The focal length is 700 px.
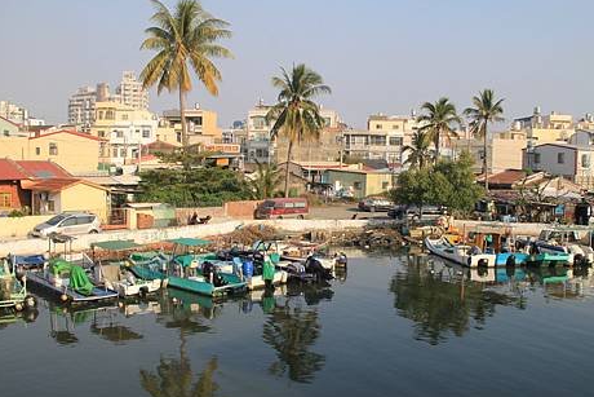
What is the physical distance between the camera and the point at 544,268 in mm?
41069

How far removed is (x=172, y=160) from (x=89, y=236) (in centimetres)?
1521

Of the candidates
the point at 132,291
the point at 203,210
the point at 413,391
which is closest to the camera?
the point at 413,391

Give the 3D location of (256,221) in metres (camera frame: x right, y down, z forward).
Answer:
(-2.75, 1.58, 47.50)

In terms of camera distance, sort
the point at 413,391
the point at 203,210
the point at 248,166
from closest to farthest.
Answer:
the point at 413,391
the point at 203,210
the point at 248,166

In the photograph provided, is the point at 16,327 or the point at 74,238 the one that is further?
the point at 74,238

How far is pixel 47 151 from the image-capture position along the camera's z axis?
205ft

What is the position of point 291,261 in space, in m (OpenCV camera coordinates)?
(-0.30, 3.33, 36.71)

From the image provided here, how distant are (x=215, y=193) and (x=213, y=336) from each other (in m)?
27.4

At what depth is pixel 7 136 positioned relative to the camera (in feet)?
220

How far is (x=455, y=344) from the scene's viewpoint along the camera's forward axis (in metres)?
24.7

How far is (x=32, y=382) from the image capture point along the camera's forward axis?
20.2 m

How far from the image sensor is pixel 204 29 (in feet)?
161

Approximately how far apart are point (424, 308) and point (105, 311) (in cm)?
1354

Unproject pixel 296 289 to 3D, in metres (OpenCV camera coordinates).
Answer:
(-0.03, 4.41, 34.05)

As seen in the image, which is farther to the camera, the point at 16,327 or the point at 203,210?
the point at 203,210

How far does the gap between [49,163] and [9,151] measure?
13.6 m

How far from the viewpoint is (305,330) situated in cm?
2642

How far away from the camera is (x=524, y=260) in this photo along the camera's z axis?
1620 inches

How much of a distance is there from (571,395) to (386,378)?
5.28 m

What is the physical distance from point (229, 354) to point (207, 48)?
30856mm

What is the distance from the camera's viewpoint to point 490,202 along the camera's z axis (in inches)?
2240

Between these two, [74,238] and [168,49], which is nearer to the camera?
[74,238]
